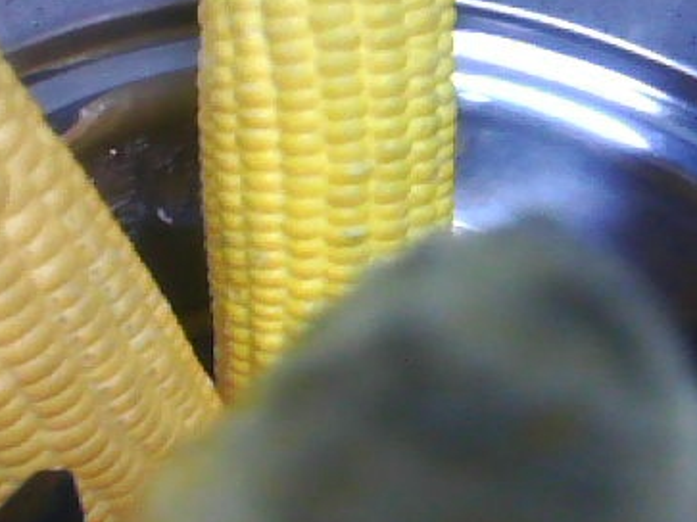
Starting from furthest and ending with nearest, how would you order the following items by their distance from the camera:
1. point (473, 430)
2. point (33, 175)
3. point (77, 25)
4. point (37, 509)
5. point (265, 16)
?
point (77, 25)
point (265, 16)
point (33, 175)
point (37, 509)
point (473, 430)

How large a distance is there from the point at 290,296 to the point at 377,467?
0.106m

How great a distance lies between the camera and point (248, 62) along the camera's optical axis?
15.5 centimetres

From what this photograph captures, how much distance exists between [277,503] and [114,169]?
5.43 inches

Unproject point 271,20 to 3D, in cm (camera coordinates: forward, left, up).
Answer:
(15.0, 1.2, 3.7)

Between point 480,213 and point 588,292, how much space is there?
13.4 centimetres

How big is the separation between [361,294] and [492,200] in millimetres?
142

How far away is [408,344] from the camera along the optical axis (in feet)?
0.225

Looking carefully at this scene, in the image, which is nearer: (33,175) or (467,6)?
(33,175)

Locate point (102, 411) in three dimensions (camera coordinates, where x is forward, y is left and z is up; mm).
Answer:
(136, 35, -22)

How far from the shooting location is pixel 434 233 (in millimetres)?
173

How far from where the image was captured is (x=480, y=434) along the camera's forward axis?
0.216 ft

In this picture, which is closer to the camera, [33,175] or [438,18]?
[33,175]

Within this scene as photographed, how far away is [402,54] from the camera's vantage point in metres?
0.154

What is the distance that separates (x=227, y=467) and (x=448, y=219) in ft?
0.360

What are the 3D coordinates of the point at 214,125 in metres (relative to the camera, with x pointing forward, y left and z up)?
(0.165, 0.023, 0.023)

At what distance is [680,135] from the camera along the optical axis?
21.0 centimetres

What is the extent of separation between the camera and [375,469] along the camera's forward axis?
0.218 feet

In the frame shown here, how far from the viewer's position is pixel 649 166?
212mm

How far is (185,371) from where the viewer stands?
0.152 metres

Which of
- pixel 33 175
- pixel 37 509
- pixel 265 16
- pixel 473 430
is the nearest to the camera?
pixel 473 430

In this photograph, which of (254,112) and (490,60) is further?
(490,60)
